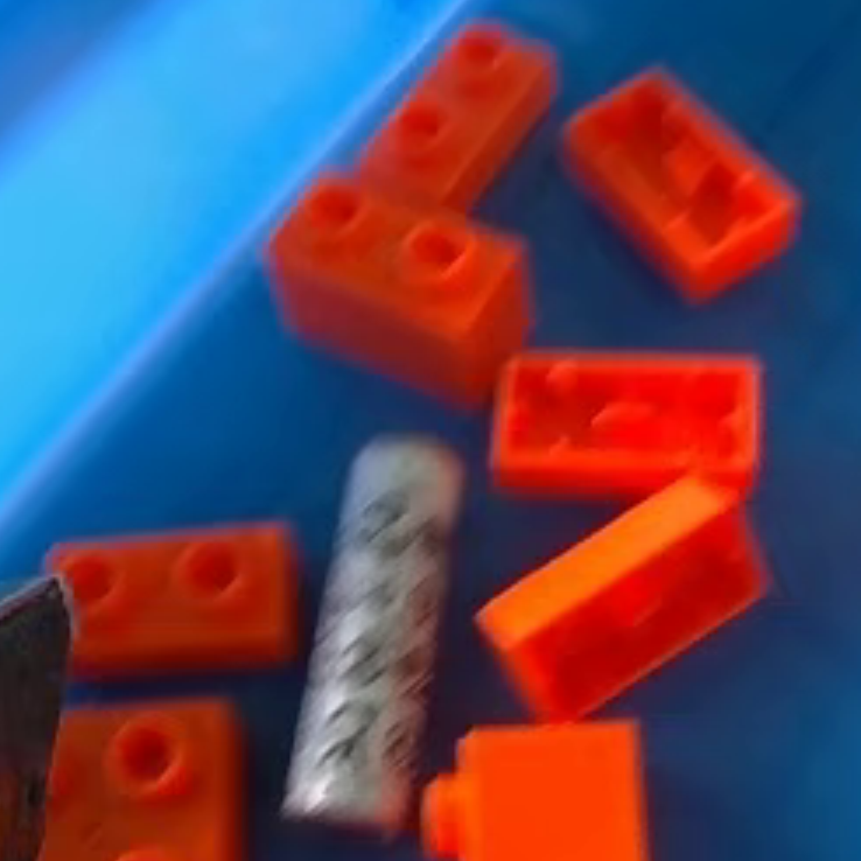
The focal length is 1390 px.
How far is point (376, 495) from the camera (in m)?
0.162
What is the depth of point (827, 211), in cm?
18.4
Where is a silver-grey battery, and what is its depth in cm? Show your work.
Pixel: (362, 715)
Opposite edges: (343, 829), (408, 439)
Size in the image = √((408 − 343)² + (829 − 439)²) = 395 px
Physical size ≈ 4.6 cm
Depth = focal length × physical size / size in the image = 1390 × 4.6 / 395 = 16.2 cm
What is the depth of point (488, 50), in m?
0.194
